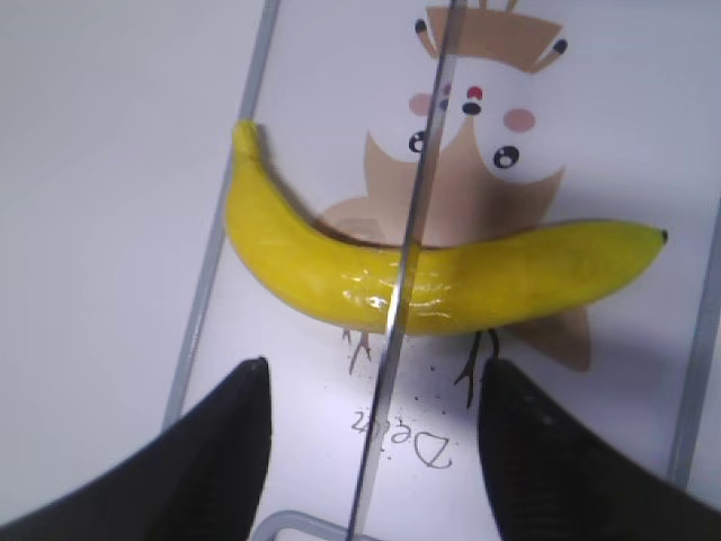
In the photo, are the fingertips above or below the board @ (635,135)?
below

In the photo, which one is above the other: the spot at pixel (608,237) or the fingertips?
the spot at pixel (608,237)

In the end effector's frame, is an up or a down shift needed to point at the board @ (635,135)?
up

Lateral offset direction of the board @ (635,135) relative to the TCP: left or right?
right

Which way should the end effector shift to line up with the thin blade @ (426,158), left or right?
right

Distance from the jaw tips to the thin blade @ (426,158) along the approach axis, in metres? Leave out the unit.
0.165

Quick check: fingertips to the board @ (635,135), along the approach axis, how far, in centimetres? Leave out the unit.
15.0

